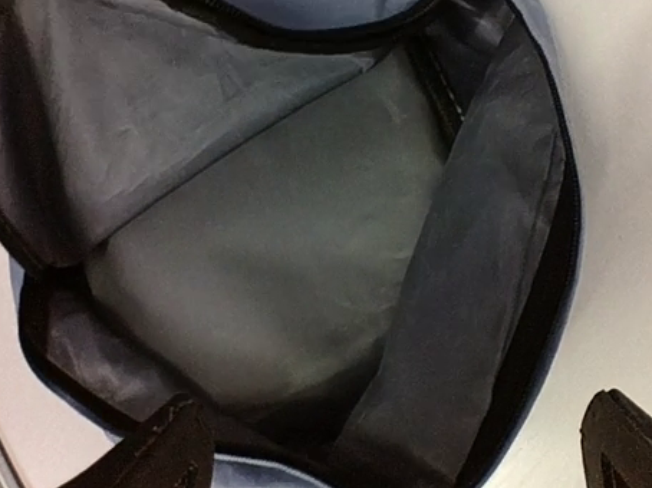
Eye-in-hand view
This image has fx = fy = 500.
- tool tip to the student bag at (283, 230) along axis (centimetres): 13
